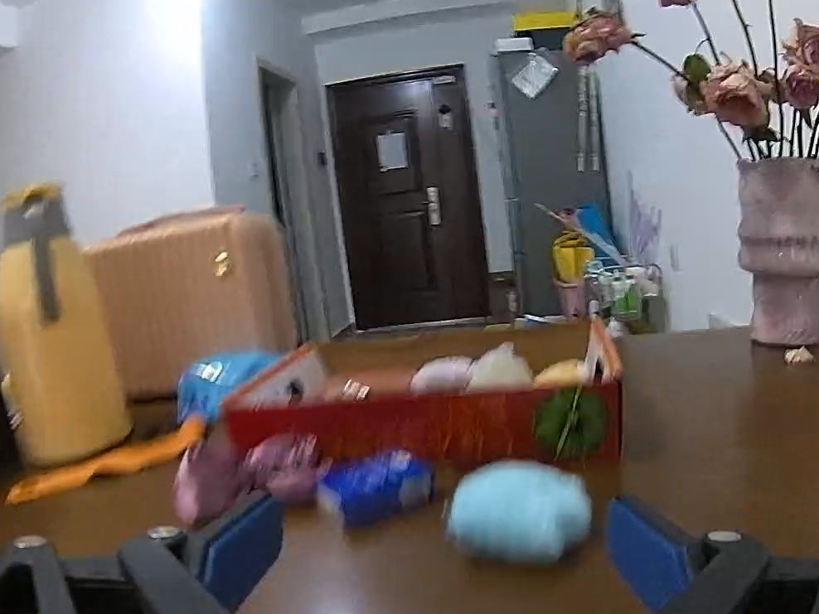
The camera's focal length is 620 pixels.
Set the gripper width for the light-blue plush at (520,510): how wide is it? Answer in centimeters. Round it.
8 cm
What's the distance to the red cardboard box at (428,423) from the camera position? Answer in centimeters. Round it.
47 cm
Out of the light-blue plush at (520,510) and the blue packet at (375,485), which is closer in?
the light-blue plush
